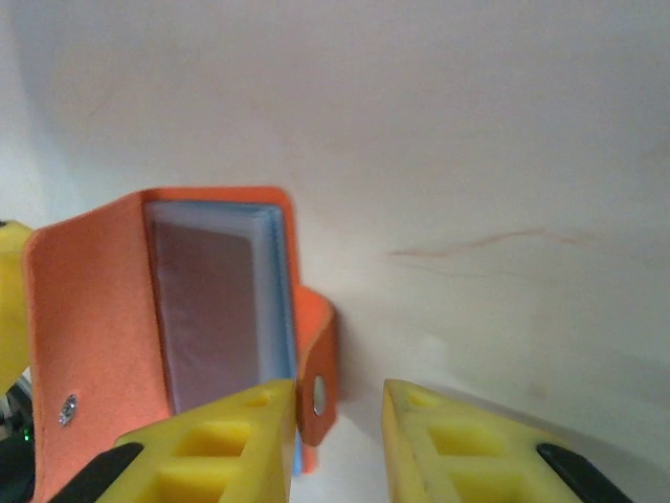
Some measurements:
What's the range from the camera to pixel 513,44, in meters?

About 0.076 m from the camera.

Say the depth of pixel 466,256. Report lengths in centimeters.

I'd say 9.2 cm.

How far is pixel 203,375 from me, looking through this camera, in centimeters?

I'd estimate 15.5 cm.

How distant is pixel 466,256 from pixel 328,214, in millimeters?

Roughly 40 mm.

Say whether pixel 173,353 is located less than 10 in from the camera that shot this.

Yes

